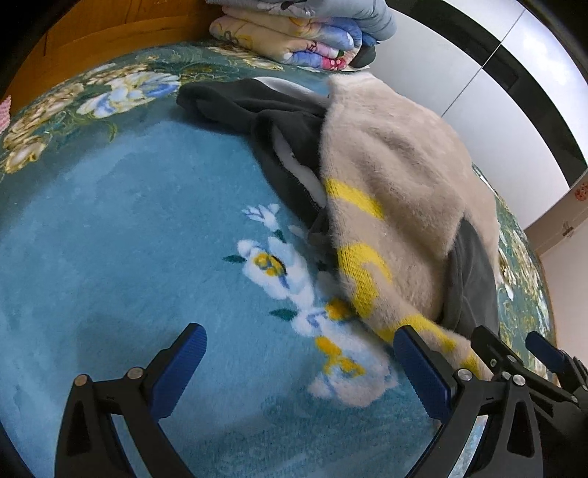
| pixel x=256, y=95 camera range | 20 centimeters. |
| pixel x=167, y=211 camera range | 11 centimeters. |
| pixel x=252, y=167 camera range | 16 centimeters. |
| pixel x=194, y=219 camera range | 12 centimeters. |
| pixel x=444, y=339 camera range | 10 centimeters. |
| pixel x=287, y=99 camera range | 20 centimeters. |
